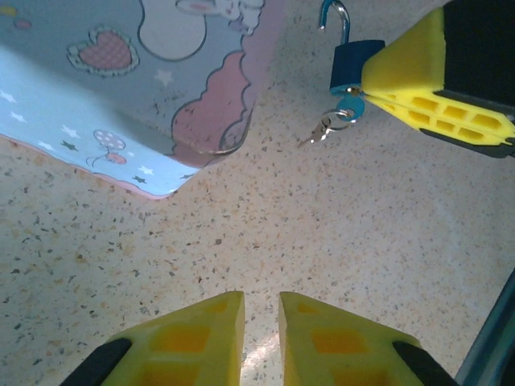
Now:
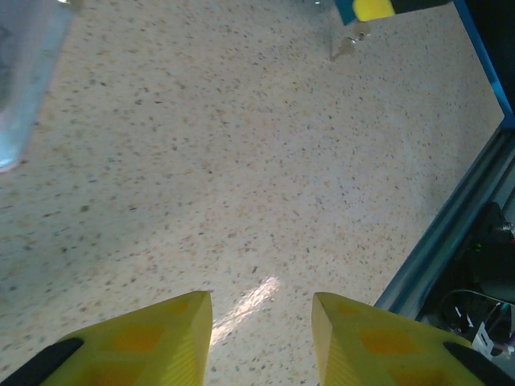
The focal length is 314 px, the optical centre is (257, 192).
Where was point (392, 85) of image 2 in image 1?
[457, 156]
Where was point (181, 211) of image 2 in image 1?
[294, 254]
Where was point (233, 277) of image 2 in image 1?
hidden
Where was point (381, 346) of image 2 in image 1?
on the gripper
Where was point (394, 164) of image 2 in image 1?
[464, 230]
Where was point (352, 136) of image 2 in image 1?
[429, 199]
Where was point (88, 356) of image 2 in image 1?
on the gripper
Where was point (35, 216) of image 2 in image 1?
[179, 244]
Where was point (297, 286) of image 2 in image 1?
hidden
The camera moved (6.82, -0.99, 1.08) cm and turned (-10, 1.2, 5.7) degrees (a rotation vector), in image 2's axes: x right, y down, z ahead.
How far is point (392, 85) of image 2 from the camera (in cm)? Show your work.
Match in image 1: (457, 156)
Lens distortion: small
With the camera's turn undone = (457, 156) rotated by (10, -1.2, -5.7) degrees = (449, 79)
Shift in x = 449 - 392 = 57 px
Pixels from centre = 449 - 257 = 192 px
Depth = (focal length * move right - pixels from centre * move ahead) / shift = (314 * 6.82 - 192 * 1.08) / 57 = (2141.48 - 207.36) / 57 = 1934.12 / 57 = 33.9 cm
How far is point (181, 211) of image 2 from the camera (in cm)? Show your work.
Match in image 1: (294, 254)
Lens distortion: small
With the camera's turn undone = (294, 254) rotated by (10, -1.2, -5.7) degrees = (290, 195)
Shift in x = 290 - 181 = 109 px
Pixels from centre = 290 - 257 = 33 px
Depth = (focal length * move right - pixels from centre * move ahead) / shift = (314 * 6.82 - 33 * 1.08) / 109 = (2141.48 - 35.64) / 109 = 2105.84 / 109 = 19.3 cm
